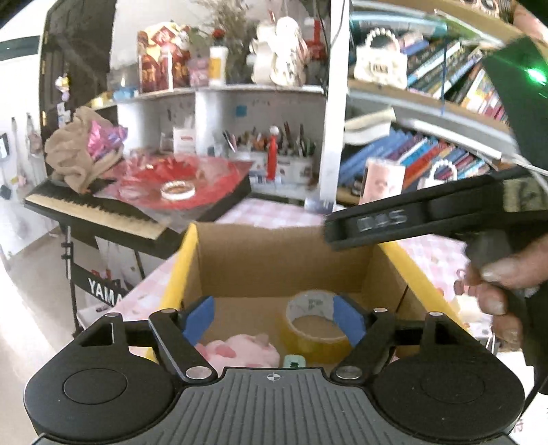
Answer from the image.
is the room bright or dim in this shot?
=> bright
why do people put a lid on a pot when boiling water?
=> It traps heat so the water boils faster.
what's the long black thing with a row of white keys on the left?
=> a piano-style keyboard
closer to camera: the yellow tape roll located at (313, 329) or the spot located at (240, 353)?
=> spot located at (240, 353)
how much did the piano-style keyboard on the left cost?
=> Can't tell the price from the photo.
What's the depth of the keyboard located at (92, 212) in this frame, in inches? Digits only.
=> 21.5
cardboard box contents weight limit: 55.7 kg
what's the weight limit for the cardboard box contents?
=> 55.7 kg
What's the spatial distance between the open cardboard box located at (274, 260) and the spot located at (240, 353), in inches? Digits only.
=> 5.6
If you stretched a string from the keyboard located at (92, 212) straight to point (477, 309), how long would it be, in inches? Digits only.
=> 32.9
